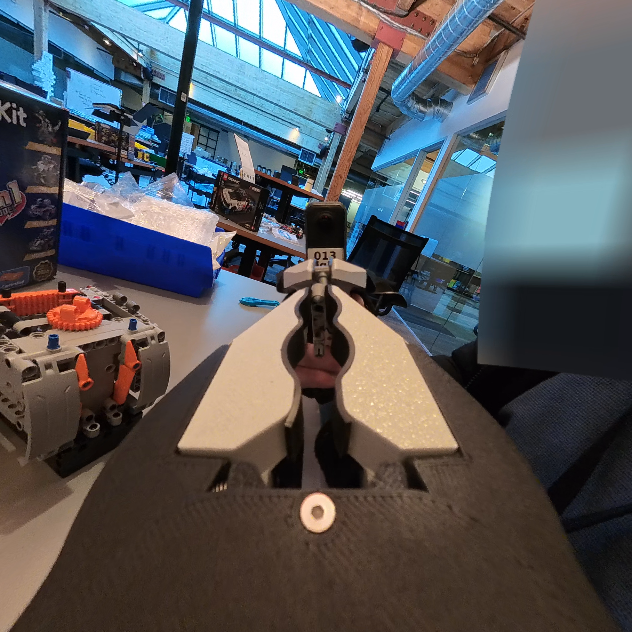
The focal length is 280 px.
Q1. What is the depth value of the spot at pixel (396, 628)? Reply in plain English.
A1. About 3.7 centimetres from the camera.

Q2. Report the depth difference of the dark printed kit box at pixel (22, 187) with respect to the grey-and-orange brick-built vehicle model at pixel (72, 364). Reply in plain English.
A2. By about 14.5 centimetres.

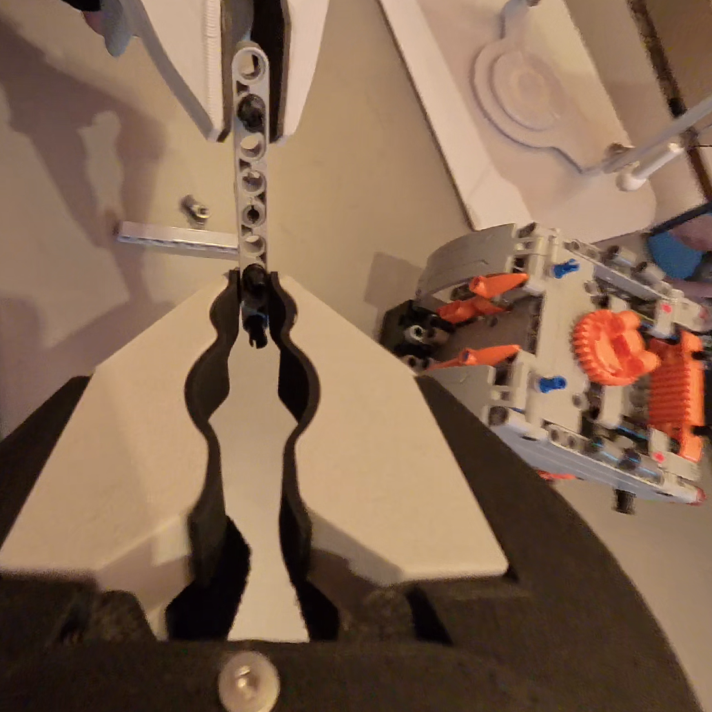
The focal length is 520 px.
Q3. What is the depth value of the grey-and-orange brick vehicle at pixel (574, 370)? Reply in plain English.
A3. About 21.6 centimetres from the camera.

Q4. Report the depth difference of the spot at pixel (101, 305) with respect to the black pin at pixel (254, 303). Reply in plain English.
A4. By about 9.6 centimetres.

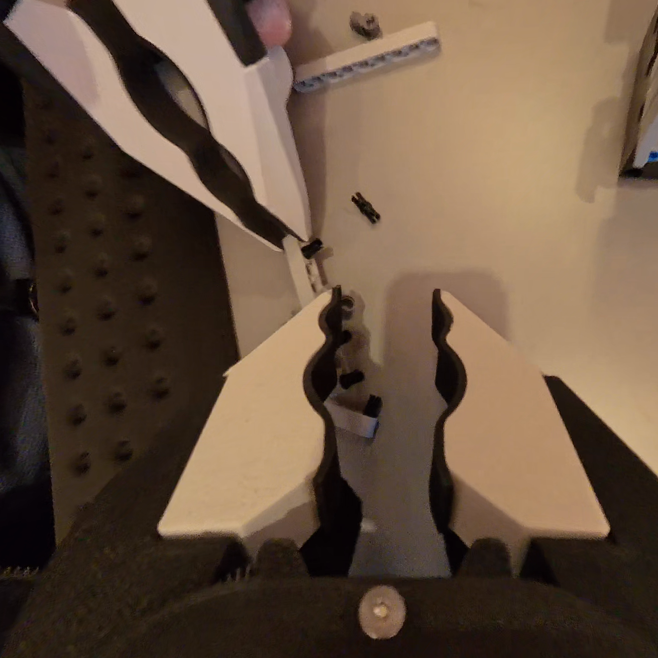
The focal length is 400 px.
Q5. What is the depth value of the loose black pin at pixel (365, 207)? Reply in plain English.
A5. About 17.5 centimetres from the camera.

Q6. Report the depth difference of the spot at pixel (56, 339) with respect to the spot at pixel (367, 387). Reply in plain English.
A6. By about 4.6 centimetres.

